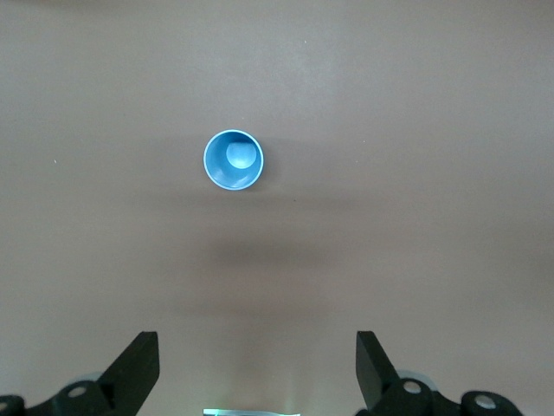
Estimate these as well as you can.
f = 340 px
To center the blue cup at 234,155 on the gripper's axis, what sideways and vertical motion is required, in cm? left: 6.5 centimetres; up: 12.0 centimetres
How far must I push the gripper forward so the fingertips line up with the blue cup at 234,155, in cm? approximately 39.9 centimetres
